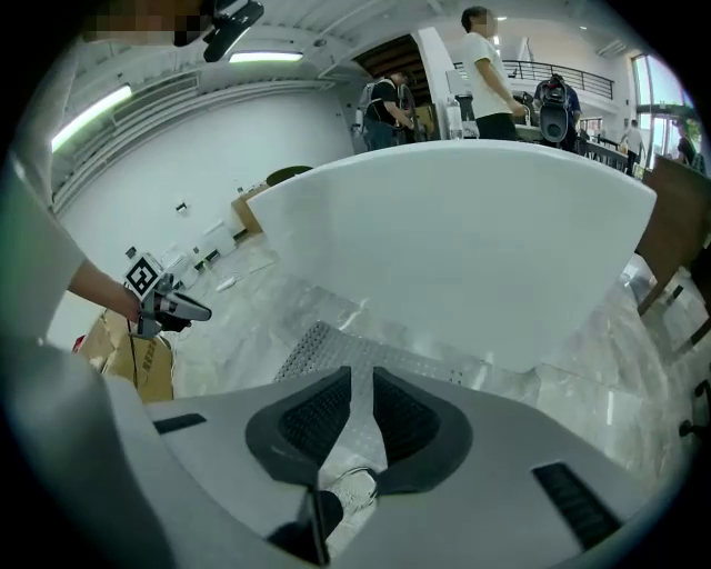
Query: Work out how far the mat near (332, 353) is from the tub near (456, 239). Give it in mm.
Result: Around 587 mm, point to point.
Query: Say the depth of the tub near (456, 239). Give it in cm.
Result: It's about 29.3 cm away.
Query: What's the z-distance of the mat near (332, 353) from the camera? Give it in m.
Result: Depth: 0.643 m.
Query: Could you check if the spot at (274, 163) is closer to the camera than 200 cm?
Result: No.
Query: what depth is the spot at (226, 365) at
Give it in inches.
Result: Approximately 28.2 in.
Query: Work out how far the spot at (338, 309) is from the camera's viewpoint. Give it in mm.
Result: The camera is 812 mm from the spot at (338, 309).
